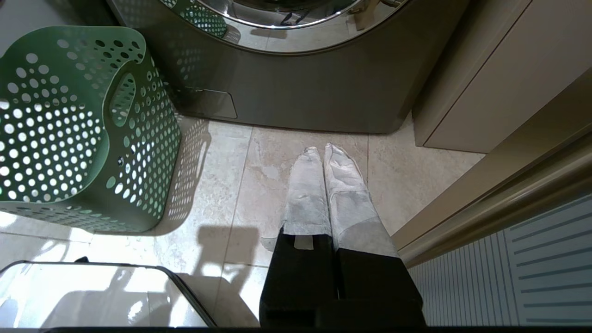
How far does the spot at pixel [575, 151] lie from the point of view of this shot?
Around 190 millimeters
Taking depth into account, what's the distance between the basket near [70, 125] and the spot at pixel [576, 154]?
Around 901 millimeters
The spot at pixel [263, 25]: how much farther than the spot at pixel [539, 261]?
Around 312 millimeters
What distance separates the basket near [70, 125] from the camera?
Around 711 millimeters
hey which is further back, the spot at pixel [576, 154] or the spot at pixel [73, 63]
The spot at pixel [73, 63]
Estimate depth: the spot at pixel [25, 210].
Around 494 millimeters
